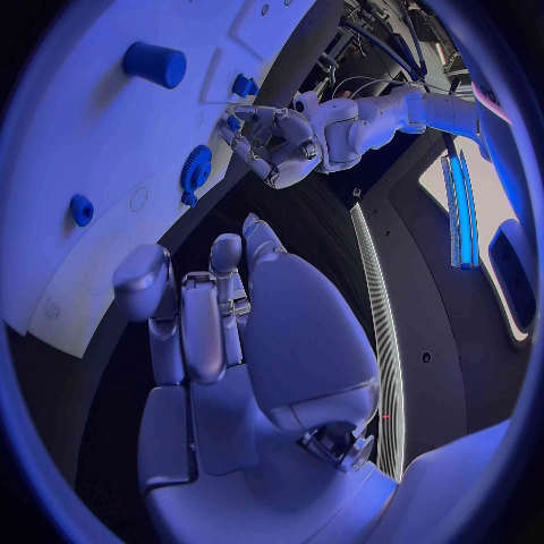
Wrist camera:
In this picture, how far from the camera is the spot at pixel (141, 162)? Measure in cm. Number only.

9.5

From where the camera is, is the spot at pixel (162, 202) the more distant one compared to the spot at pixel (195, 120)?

yes

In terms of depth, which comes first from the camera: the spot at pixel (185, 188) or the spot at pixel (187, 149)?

spot at pixel (187, 149)

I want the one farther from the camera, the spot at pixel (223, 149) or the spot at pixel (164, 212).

spot at pixel (223, 149)

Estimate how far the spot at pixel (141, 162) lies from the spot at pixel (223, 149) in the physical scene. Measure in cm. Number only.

19.5

